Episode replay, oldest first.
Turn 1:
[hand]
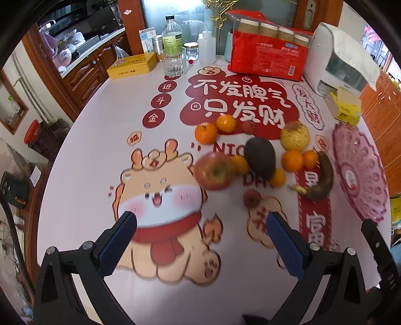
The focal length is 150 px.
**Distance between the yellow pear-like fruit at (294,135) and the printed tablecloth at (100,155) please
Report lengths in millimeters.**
425 millimetres.

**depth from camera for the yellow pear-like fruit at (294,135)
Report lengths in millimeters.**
255 millimetres.

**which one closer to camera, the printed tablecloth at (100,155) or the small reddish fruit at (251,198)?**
The small reddish fruit.

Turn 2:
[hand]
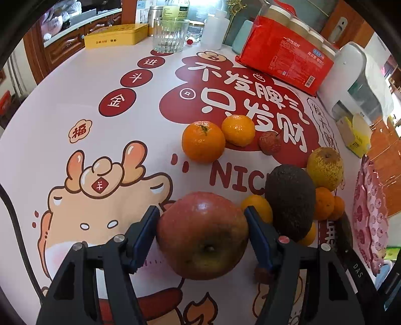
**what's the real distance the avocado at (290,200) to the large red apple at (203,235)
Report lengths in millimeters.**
92 millimetres.

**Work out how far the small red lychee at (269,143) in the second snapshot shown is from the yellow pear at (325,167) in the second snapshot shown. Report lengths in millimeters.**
91 millimetres.

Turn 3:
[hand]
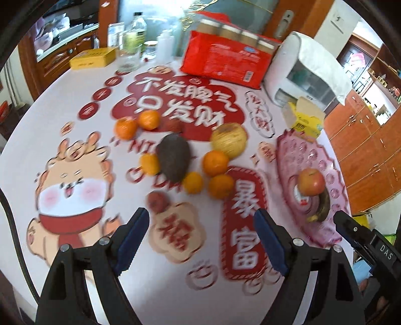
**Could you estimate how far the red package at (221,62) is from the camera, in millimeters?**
387 millimetres.

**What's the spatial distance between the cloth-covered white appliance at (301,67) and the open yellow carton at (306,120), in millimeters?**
175 millimetres.

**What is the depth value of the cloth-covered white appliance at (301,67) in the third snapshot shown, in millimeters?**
323 millimetres.

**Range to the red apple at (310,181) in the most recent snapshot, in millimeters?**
265 millimetres.

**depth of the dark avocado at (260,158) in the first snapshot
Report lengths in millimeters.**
242 millimetres.

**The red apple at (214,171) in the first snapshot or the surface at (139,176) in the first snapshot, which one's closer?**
The red apple at (214,171) in the first snapshot.

